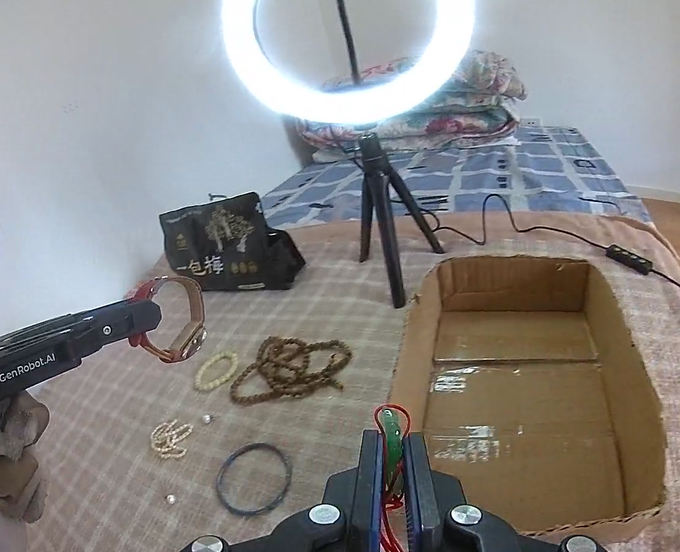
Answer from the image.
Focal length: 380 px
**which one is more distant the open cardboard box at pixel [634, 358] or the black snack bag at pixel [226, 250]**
the black snack bag

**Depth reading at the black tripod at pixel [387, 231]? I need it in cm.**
~44.1 cm

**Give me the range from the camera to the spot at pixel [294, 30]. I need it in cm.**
~126.6 cm

